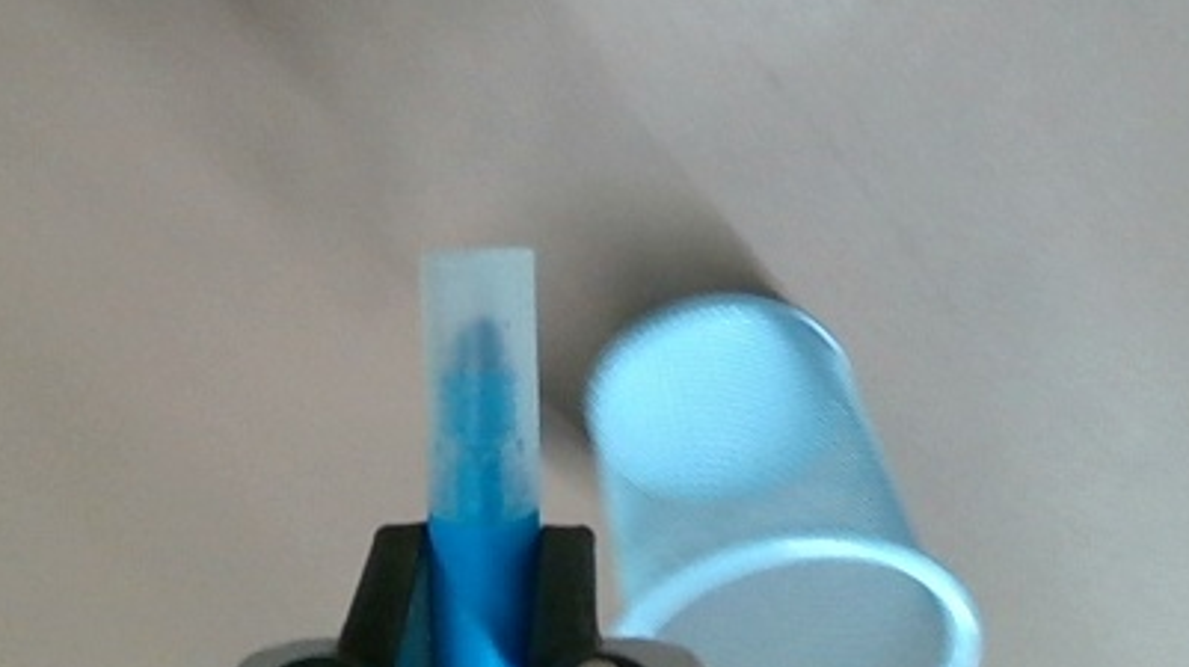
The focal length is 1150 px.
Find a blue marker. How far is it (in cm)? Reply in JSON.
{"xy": [475, 291], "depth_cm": 14.9}
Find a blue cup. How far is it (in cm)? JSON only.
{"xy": [766, 552], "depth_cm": 25.1}
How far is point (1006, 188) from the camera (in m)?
0.322
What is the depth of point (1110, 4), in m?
0.296
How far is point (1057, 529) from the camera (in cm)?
39.6
